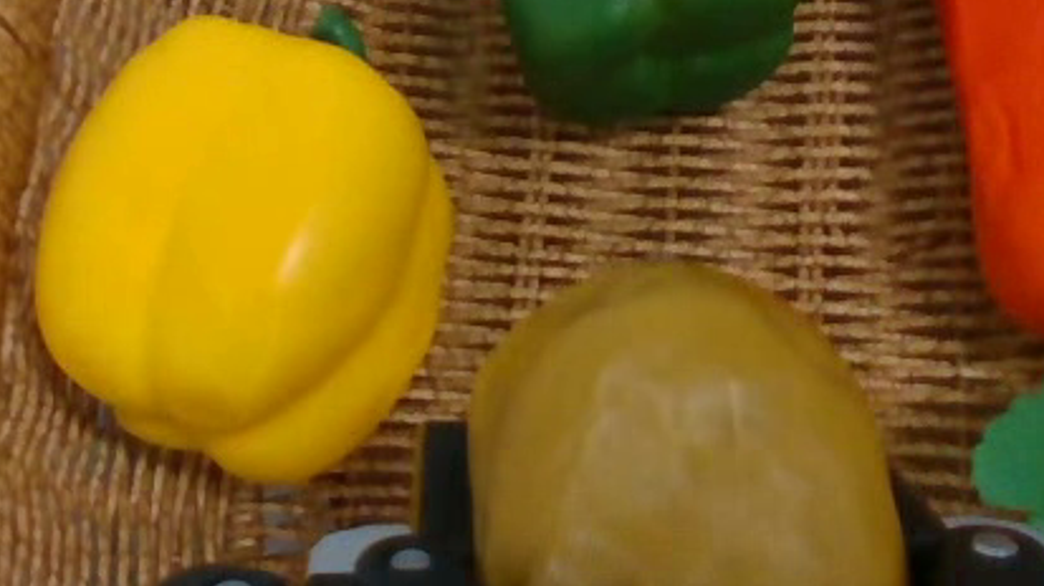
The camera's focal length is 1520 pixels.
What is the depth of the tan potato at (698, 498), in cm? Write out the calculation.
Actual span ≈ 4.2 cm
Endpoints: (474, 508), (894, 490)
Span in the image = √((894 − 474)² + (508 − 490)²) = 420 px
Distance from the camera = focal length × actual span ÷ span in the image = 1520 × 4.2 ÷ 420 = 15.2 cm
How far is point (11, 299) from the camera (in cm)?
28.6
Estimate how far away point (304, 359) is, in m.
0.26
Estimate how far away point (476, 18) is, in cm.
34.3
